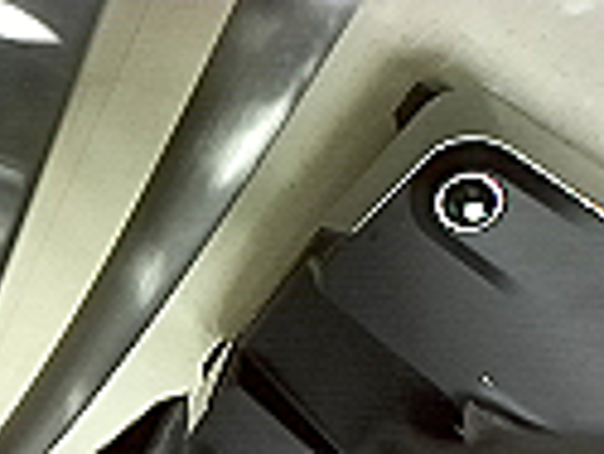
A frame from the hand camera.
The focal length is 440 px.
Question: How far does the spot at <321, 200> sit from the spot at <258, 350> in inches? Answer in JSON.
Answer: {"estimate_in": 10.3}

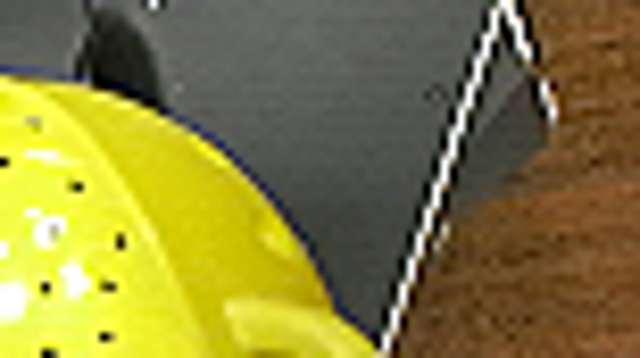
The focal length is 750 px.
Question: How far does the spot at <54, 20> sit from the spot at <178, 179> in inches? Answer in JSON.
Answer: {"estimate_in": 15.1}

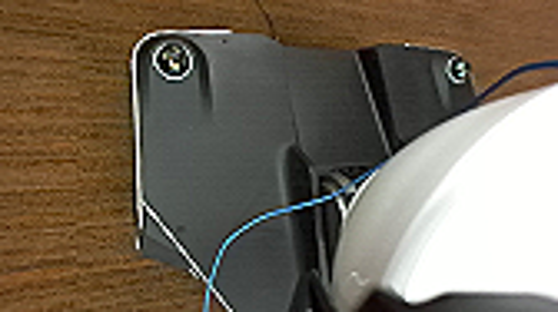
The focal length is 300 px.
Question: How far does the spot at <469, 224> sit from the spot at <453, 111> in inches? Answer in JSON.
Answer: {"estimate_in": 21.9}

